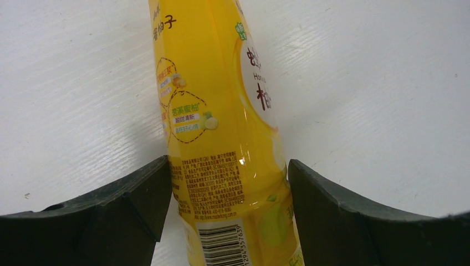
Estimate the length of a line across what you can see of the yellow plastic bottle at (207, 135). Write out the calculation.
True span ≈ 5.4 cm
Endpoints: (167, 143), (275, 124)
Span in the image = sqrt((275 - 167)^2 + (143 - 124)^2) = 110 px
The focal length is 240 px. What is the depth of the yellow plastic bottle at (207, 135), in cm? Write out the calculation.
Depth = focal length * true span / span in the image = 240 * 5.4 / 110 = 11.8 cm
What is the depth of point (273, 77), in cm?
17.9
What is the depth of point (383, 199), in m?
0.20
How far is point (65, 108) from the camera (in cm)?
15.1
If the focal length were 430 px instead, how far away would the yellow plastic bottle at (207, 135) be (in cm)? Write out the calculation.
Depth = focal length * true span / span in the image = 430 * 5.4 / 110 = 21.1 cm
